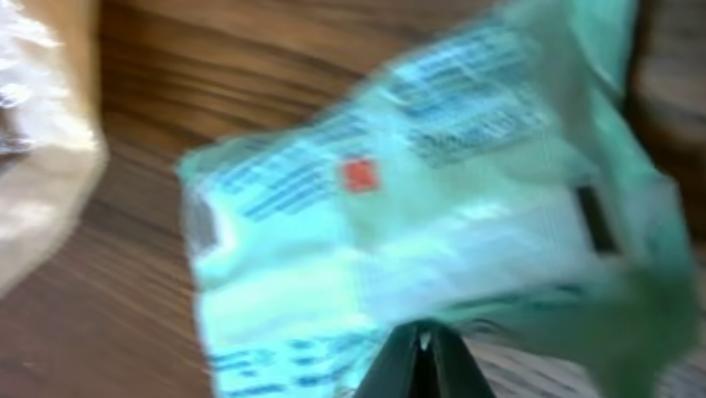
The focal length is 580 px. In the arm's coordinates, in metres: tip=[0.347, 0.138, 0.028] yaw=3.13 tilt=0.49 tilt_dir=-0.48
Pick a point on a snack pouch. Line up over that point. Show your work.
Snack pouch: pixel (465, 203)
Where the gripper would land: (495, 270)
Offset right in the picture: about 0.007 m (measured parallel to the ground, though from here the point appears left of the landing spot)
Offset up in the picture: about 0.026 m
Picture right, in the arm's axes = (cos(yaw), sin(yaw)) = (cos(3.13), sin(3.13)) = (-1.000, 0.012)
Picture up, in the arm's axes = (-sin(yaw), cos(yaw)) = (-0.012, -1.000)
Move = offset right * picture right + offset up * picture up = 0.007 * (-1.000, 0.012) + 0.026 * (-0.012, -1.000) = (-0.007, -0.026) m
New position = tip + move = (0.347, 0.138) + (-0.007, -0.026) = (0.340, 0.112) m
Distance to move = sqrt((-0.007)^2 + (-0.026)^2) = 0.027 m
Lined up before the move (within 0.02 m)? 0.027 >= 0.02, so no
